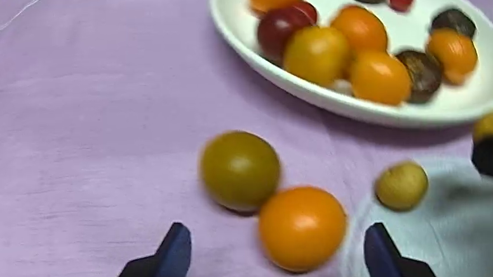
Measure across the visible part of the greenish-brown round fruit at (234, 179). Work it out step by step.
True size ≈ 3.5 cm
Edges: (222, 205), (256, 136)
Apparent size = sqrt((256 - 222)^2 + (205 - 136)^2) = 77 px
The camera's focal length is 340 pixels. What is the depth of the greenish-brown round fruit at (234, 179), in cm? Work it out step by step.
Distance = focal length * true size / apparent size = 340 * 3.5 / 77 = 15.5 cm
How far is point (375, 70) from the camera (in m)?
0.184
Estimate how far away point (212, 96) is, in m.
0.216
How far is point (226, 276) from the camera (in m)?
0.145
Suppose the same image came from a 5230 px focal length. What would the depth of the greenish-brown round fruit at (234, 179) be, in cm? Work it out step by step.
Distance = focal length * true size / apparent size = 5230 * 3.5 / 77 = 237.7 cm
